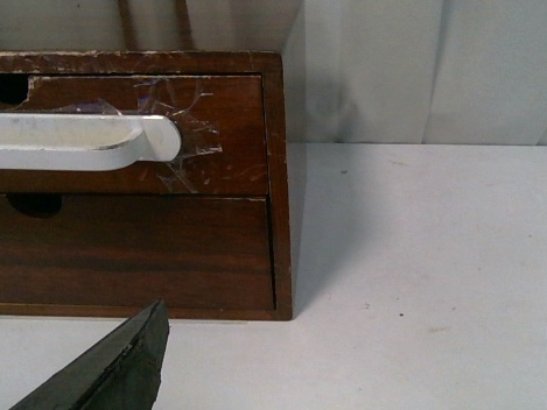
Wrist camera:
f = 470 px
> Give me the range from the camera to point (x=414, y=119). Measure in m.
0.624 m
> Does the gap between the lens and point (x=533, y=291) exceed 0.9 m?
no
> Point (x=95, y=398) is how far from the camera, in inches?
3.0 in
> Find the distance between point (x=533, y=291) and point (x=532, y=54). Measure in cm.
33.1 cm
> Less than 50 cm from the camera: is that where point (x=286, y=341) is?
yes
